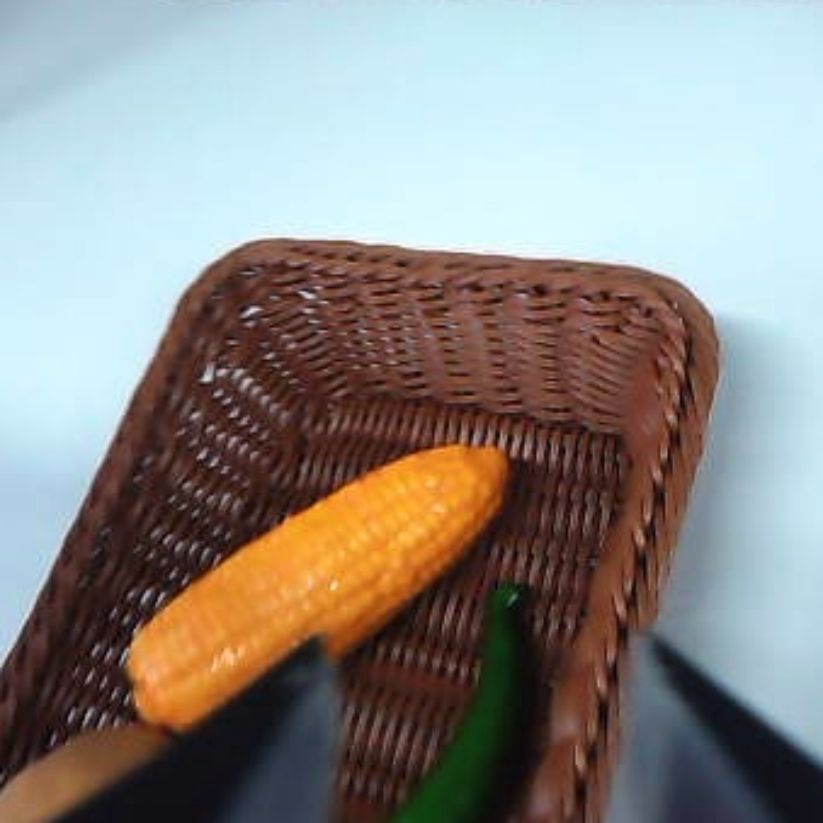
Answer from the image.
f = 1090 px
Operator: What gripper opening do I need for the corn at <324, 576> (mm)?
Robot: 44 mm
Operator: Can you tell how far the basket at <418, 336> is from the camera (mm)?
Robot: 384 mm
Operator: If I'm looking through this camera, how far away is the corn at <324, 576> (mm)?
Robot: 330 mm
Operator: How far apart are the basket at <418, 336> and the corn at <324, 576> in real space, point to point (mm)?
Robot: 98 mm
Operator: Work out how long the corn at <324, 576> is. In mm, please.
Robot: 133 mm
